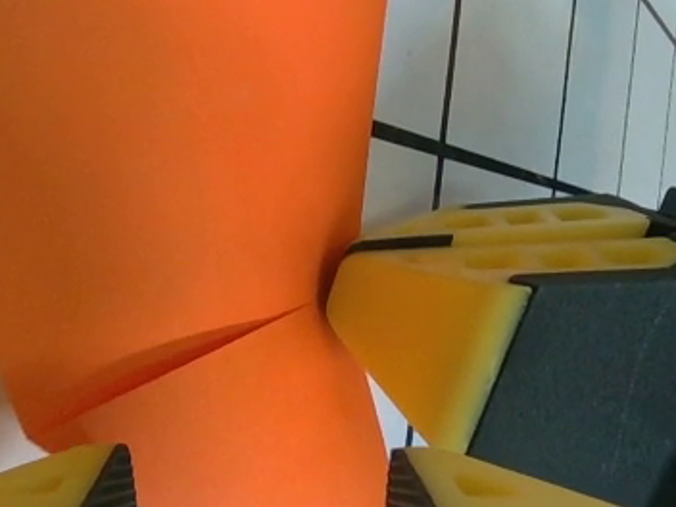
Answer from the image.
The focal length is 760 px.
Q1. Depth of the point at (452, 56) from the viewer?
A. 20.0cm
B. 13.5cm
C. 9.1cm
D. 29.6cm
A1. A. 20.0cm

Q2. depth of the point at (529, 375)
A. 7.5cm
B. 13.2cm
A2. B. 13.2cm

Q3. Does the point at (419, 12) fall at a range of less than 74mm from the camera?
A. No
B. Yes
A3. A. No

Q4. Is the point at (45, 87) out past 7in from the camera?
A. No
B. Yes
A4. A. No

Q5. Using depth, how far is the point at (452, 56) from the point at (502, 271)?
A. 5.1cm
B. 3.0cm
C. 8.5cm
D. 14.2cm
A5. C. 8.5cm

